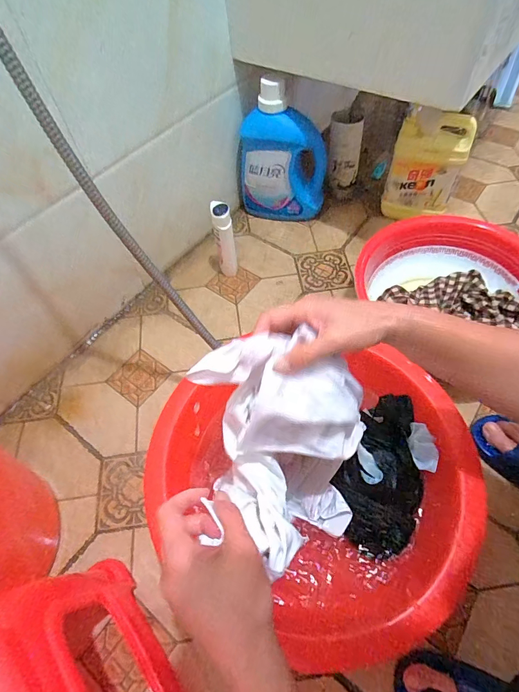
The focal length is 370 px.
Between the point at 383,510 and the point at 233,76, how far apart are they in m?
0.821

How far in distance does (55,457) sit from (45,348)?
0.207 m

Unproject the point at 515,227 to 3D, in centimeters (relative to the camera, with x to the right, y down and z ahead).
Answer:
(60.2, -27.8, 86.5)

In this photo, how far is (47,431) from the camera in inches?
26.62

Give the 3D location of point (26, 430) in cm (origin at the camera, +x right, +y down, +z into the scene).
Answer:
(-43.2, 15.6, 68.4)

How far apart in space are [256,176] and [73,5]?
0.438 m

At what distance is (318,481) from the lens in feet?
1.757

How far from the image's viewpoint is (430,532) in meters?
0.499

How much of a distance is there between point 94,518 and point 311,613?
0.358 metres

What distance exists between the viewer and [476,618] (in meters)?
0.496

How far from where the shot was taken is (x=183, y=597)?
9.86 inches

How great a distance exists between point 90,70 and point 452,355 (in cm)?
63.8

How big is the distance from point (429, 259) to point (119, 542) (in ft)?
2.572

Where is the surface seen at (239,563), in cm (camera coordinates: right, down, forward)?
(-1.5, 16.4, 27.9)

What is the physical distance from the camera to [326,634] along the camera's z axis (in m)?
0.404

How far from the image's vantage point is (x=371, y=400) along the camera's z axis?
1.982ft

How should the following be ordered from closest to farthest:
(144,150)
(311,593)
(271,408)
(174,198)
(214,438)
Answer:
1. (271,408)
2. (311,593)
3. (214,438)
4. (144,150)
5. (174,198)

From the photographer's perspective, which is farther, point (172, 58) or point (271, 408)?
point (172, 58)

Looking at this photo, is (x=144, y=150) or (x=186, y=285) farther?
(x=186, y=285)

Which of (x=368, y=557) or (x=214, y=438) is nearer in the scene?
(x=368, y=557)

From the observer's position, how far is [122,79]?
59.1cm

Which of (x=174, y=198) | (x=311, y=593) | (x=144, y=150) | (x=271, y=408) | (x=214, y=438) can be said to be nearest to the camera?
(x=271, y=408)

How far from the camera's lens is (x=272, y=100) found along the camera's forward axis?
727 mm
